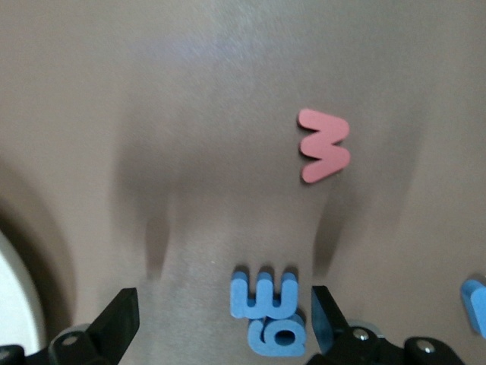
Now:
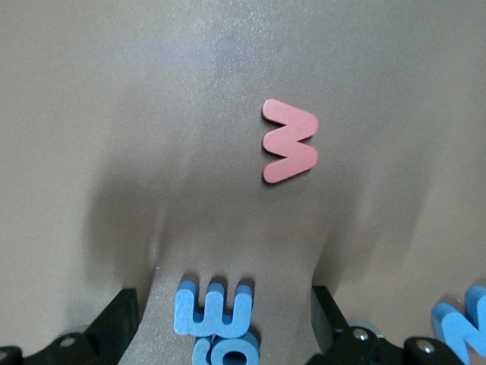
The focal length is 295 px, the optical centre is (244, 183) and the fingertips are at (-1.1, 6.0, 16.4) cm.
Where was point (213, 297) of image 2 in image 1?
[263, 284]
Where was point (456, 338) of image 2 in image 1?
[485, 310]
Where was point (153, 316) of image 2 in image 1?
[211, 304]
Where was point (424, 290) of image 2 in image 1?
[453, 269]
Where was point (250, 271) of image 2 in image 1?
[293, 260]
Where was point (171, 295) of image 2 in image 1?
[226, 284]
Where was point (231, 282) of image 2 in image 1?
[278, 271]
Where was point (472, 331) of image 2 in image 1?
out of view
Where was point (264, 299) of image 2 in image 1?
[307, 284]
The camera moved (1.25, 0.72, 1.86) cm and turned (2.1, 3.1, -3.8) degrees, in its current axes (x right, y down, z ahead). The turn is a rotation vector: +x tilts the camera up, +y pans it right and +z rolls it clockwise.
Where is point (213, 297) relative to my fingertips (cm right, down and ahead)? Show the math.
Same point in image 1: (263, 284)
Lens distortion: small
With the camera's turn undone = (263, 284) rotated by (-2.1, -3.1, 3.8) degrees = (240, 297)
Shift in x = 240 - 213 = 27 px
Pixels from centre = 240 - 244 = -4 px
Depth = (focal length * move right - pixels from centre * move ahead) / shift = (295 * 1.25 - (-4) * 1.86) / 27 = (368.75 - (-7.44)) / 27 = 376.19 / 27 = 13.9 cm
Right of the camera = (x - centre x) * depth / focal length = (213 - 244) * 13.9 / 295 = -1.5 cm
Down from the camera = (y - centre y) * depth / focal length = (297 - 183) * 13.9 / 295 = 5.4 cm
Offset = (right, down, depth) - fingertips = (-1.5, 5.4, 13.9) - (-1.1, 6.0, 16.4) = (-0.4, -0.6, -2.5) cm
Would closing now pinch that exact spot? yes
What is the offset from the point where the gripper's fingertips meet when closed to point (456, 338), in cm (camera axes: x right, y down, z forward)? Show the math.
Same point in image 1: (485, 310)
Lens distortion: small
With the camera's turn undone = (485, 310) rotated by (-2.1, -3.1, 3.8) degrees = (454, 332)
Shift in y = 332 - 338 = -6 px, too small to triangulate
Estimated depth ≈ 14.5 cm
Right of the camera ≈ 10.6 cm
Down from the camera ≈ 7.7 cm
Offset = (right, down, depth) - fingertips = (10.6, 7.7, 14.5) - (-1.1, 6.0, 16.4) = (11.7, 1.7, -1.9) cm
Would closing now pinch that exact spot? no
